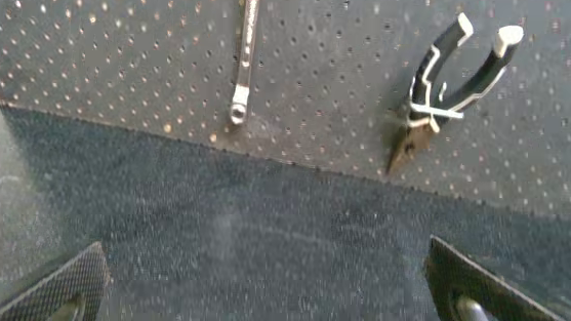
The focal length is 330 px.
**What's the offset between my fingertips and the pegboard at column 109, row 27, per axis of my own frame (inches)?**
6.4 to the left / 1.0 up / 10.2 forward

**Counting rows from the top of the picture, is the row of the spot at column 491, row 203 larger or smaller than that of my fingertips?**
smaller

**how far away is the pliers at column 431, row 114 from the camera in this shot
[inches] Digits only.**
11.2

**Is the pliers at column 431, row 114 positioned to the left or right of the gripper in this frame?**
right

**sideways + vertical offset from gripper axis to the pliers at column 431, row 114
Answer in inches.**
5.3 to the right / 1.4 down

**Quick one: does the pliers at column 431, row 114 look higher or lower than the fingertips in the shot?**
higher

